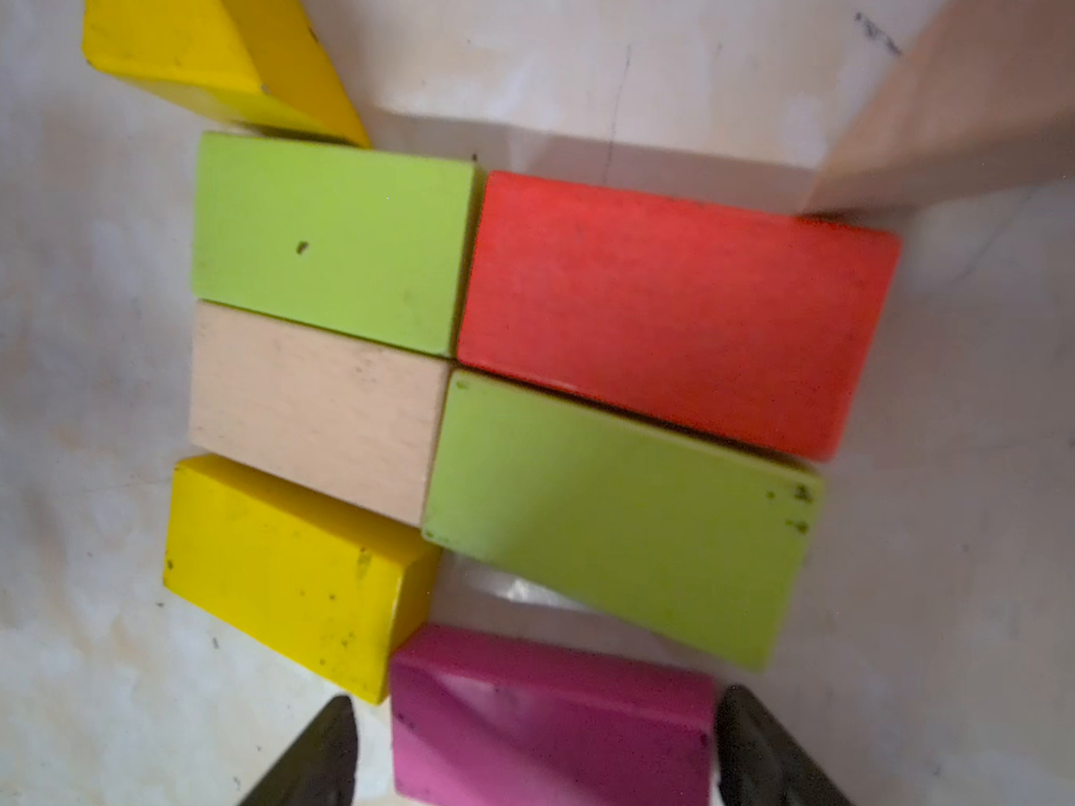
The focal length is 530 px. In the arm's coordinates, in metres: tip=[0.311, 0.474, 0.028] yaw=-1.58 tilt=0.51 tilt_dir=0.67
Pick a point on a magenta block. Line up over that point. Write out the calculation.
Magenta block: pixel (556, 743)
Spot straight below the gripper: (529, 733)
Gap right in the picture ≈ 0.005 m
Gap up in the picture ≈ -0.001 m
Picture right, in the arm's axes = (cos(yaw), sin(yaw)) = (cos(-1.58), sin(-1.58)) = (-0.009, -1.000)
Picture up, in the arm's axes = (-sin(yaw), cos(yaw)) = (1.000, -0.009)
Move = gap right · picture right + gap up · picture up = 0.005 · (-0.009, -1.000) + (-0.001) · (1.000, -0.009) = (-0.001, -0.005) m
New position = tip + move = (0.311, 0.474) + (-0.001, -0.005) = (0.310, 0.469) m
Length of the move = √((-0.001)² + (-0.005)²) = 0.005 m
Already lined up (within 0.02 m)? 0.005 < 0.02, so yes
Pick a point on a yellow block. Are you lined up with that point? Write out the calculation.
Yellow block: pixel (287, 562)
Spot straight below the gripper: (529, 733)
Gap right in the picture ≈ -0.052 m
Gap up in the picture ≈ 0.024 m
Picture right, in the arm's axes = (cos(yaw), sin(yaw)) = (cos(-1.58), sin(-1.58)) = (-0.009, -1.000)
Picture up, in the arm's axes = (-sin(yaw), cos(yaw)) = (1.000, -0.009)
Move = gap right · picture right + gap up · picture up = -0.052 · (-0.009, -1.000) + 0.024 · (1.000, -0.009) = (0.024, 0.052) m
New position = tip + move = (0.311, 0.474) + (0.024, 0.052) = (0.335, 0.526) m
Length of the move = √(0.024² + 0.052²) = 0.057 m
Lined up (within 0.02 m)? 0.057 ≥ 0.02, so no
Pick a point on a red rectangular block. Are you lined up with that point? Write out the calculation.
Red rectangular block: pixel (698, 314)
Spot straight below the gripper: (529, 733)
Gap right in the picture ≈ 0.026 m
Gap up in the picture ≈ 0.067 m
Picture right, in the arm's axes = (cos(yaw), sin(yaw)) = (cos(-1.58), sin(-1.58)) = (-0.009, -1.000)
Picture up, in the arm's axes = (-sin(yaw), cos(yaw)) = (1.000, -0.009)
Move = gap right · picture right + gap up · picture up = 0.026 · (-0.009, -1.000) + 0.067 · (1.000, -0.009) = (0.067, -0.027) m
New position = tip + move = (0.311, 0.474) + (0.067, -0.027) = (0.378, 0.447) m
Length of the move = √(0.067² + (-0.027)²) = 0.072 m
Lined up (within 0.02 m)? 0.072 ≥ 0.02, so no
